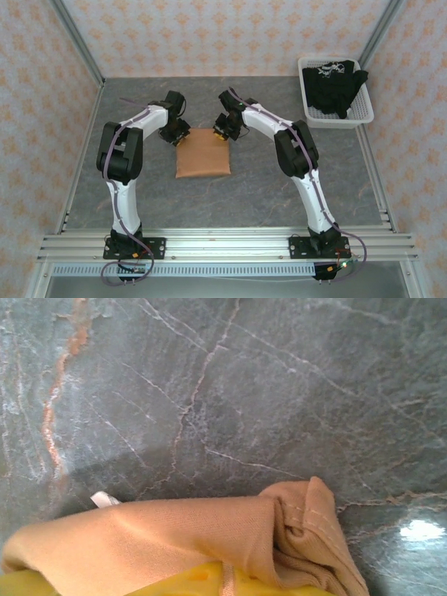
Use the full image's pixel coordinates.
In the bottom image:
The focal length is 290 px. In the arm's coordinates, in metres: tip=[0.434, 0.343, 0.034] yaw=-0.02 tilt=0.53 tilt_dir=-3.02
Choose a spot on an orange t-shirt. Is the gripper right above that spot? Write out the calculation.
Orange t-shirt: pixel (174, 535)
Going straight down, the gripper lands at: (243, 552)
Offset right in the picture ≈ -0.018 m
Offset up in the picture ≈ 0.012 m
Picture right, in the arm's axes = (cos(yaw), sin(yaw)) = (cos(-0.02), sin(-0.02)) = (1.000, -0.020)
Picture up, in the arm's axes = (-sin(yaw), cos(yaw)) = (0.020, 1.000)
Move = offset right · picture right + offset up · picture up = -0.018 · (1.000, -0.020) + 0.012 · (0.020, 1.000) = (-0.018, 0.012) m
Goal = tip + move = (0.434, 0.343) + (-0.018, 0.012) = (0.416, 0.355) m
Length of the move = √((-0.018)² + 0.012²) = 0.022 m
Lined up (within 0.02 m)? 0.022 ≥ 0.02, so no
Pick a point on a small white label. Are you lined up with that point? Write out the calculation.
Small white label: pixel (103, 501)
Going straight down, the gripper lands at: (243, 552)
Offset right in the picture ≈ -0.065 m
Offset up in the picture ≈ 0.002 m
Picture right, in the arm's axes = (cos(yaw), sin(yaw)) = (cos(-0.02), sin(-0.02)) = (1.000, -0.020)
Picture up, in the arm's axes = (-sin(yaw), cos(yaw)) = (0.020, 1.000)
Move = offset right · picture right + offset up · picture up = -0.065 · (1.000, -0.020) + 0.002 · (0.020, 1.000) = (-0.065, 0.003) m
Goal = tip + move = (0.434, 0.343) + (-0.065, 0.003) = (0.369, 0.346) m
Length of the move = √((-0.065)² + 0.003²) = 0.065 m
Lined up (within 0.02 m)? 0.065 ≥ 0.02, so no
